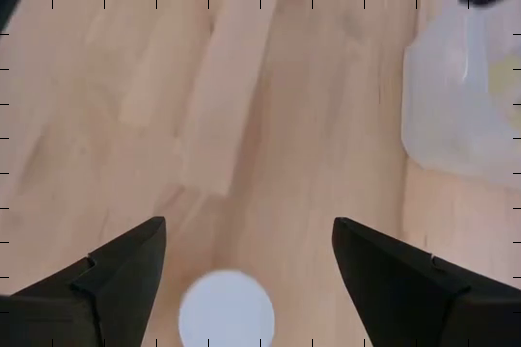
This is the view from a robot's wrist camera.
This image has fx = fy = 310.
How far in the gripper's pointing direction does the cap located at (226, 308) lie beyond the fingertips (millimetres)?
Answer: approx. 10 mm
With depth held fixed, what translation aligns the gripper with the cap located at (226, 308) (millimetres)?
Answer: 10 mm to the left; 46 mm down
